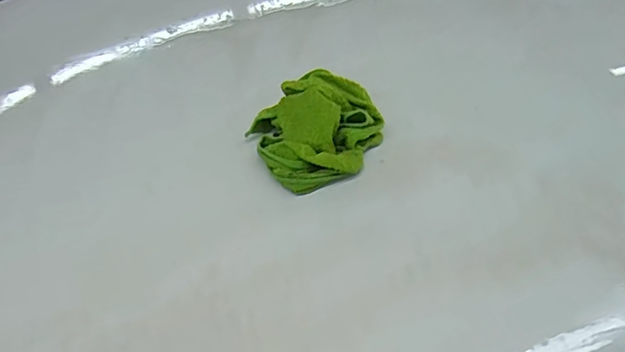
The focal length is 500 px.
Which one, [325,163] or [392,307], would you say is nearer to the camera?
[392,307]

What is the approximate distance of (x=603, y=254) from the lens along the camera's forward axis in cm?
37.4

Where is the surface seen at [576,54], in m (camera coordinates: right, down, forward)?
(0.650, -0.299, 1.231)

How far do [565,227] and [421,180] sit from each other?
11.6 centimetres

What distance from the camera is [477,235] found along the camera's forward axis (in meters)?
0.39

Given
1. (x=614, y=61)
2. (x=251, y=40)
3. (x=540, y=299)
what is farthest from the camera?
(x=614, y=61)

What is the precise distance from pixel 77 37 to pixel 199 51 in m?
0.22

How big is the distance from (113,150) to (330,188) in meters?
0.24

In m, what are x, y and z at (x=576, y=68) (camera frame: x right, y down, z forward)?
(0.664, -0.270, 1.262)

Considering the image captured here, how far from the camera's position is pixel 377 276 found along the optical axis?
1.224ft

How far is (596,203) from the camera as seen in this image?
404mm

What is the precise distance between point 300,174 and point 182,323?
0.15m

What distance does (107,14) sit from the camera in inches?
27.37

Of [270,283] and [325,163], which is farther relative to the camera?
[325,163]

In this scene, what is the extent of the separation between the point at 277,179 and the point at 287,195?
1.7cm

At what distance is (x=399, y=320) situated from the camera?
0.35m

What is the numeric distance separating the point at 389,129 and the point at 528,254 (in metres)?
0.16

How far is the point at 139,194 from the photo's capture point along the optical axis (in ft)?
1.50

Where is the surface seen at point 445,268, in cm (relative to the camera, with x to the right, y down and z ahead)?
(9.9, 6.9, 37.3)

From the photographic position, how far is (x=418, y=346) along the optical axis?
33.5 cm

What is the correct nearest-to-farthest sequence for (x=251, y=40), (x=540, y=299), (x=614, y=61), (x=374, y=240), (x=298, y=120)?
(x=540, y=299), (x=374, y=240), (x=298, y=120), (x=251, y=40), (x=614, y=61)

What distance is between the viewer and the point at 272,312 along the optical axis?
1.182 ft
